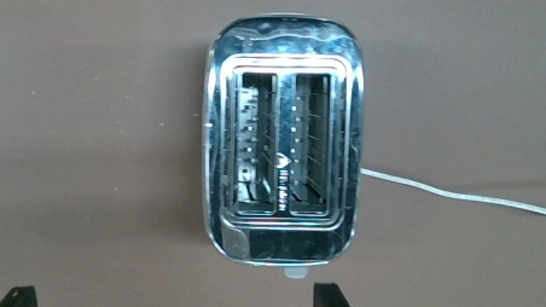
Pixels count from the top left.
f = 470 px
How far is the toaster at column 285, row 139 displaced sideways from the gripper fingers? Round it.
Right by 0.09 m.
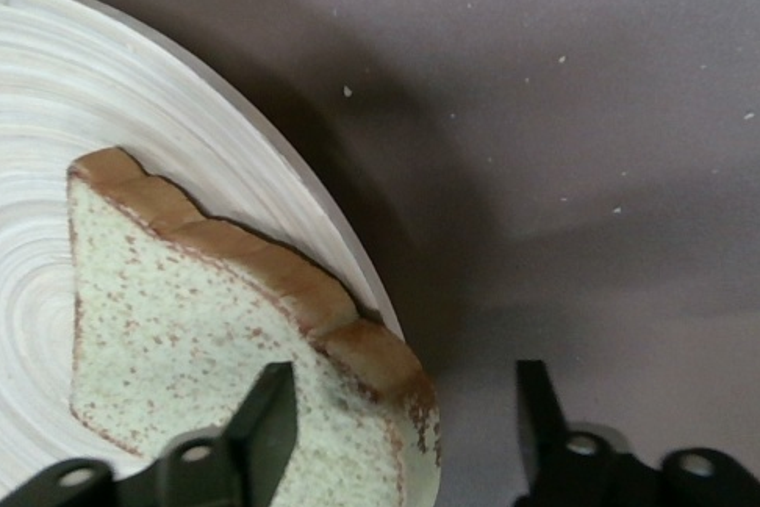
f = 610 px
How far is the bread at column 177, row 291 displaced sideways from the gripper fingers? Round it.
Left by 0.07 m.
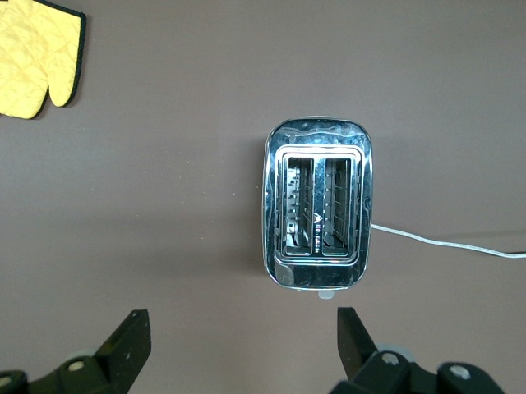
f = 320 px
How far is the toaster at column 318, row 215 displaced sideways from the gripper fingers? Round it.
Right by 0.09 m.
